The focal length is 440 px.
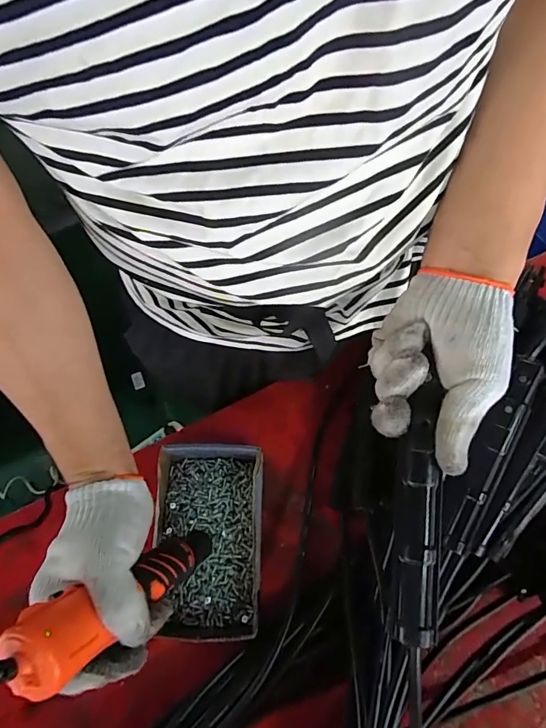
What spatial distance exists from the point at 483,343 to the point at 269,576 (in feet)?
1.22

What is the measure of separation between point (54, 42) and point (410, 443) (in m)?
0.30

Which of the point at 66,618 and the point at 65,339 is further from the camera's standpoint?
the point at 65,339

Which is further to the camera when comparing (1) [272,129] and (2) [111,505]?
(2) [111,505]

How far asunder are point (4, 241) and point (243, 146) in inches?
7.88

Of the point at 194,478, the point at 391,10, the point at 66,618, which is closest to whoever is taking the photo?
the point at 391,10

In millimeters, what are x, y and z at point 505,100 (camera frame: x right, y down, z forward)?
(158, -178, 299)

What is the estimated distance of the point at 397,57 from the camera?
7.69 inches

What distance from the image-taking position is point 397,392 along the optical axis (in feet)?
1.03

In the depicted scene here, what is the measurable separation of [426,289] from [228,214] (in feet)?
0.51

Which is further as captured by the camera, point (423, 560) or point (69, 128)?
point (423, 560)

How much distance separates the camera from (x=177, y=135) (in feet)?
0.72

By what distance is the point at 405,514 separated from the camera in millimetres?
314

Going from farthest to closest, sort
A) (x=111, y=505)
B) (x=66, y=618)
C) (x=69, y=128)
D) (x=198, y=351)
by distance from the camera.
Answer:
1. (x=198, y=351)
2. (x=111, y=505)
3. (x=66, y=618)
4. (x=69, y=128)

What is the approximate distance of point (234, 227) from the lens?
0.27 m

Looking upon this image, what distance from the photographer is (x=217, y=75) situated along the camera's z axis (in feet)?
0.63

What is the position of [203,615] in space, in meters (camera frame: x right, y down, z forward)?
(-0.076, 0.277, 0.487)

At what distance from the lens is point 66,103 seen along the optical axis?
0.650 ft

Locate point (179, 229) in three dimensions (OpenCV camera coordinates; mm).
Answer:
(-58, -83, 274)

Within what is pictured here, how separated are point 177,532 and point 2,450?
97.1 centimetres

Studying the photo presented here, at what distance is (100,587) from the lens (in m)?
0.29

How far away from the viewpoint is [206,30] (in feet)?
0.57

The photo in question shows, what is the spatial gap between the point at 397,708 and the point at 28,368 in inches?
17.26
